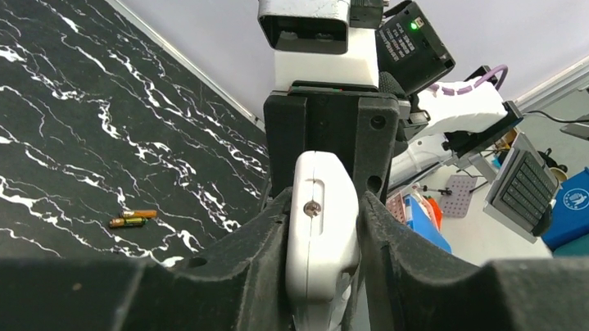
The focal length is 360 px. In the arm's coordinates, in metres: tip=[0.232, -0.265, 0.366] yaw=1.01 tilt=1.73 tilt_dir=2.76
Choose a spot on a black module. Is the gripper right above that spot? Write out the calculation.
Black module: at (412, 43)
Going straight down, the gripper lands: below the picture
Error right in the picture: about 0.026 m
Error up in the picture: about 0.132 m
Picture right, in the arm's axes = (cos(yaw), sin(yaw)) = (cos(1.01), sin(1.01)) = (0.532, 0.847)
Picture up, in the arm's axes = (-sin(yaw), cos(yaw)) = (-0.847, 0.532)
Move = error right * picture right + error up * picture up = 0.026 * (0.532, 0.847) + 0.132 * (-0.847, 0.532) = (-0.098, 0.092) m
Target = tip + move = (0.232, -0.265) + (-0.098, 0.092) = (0.134, -0.173) m
Distance to move = sqrt((-0.098)^2 + 0.092^2) = 0.134 m
Lined up (within 0.02 m)? 0.134 >= 0.02, so no
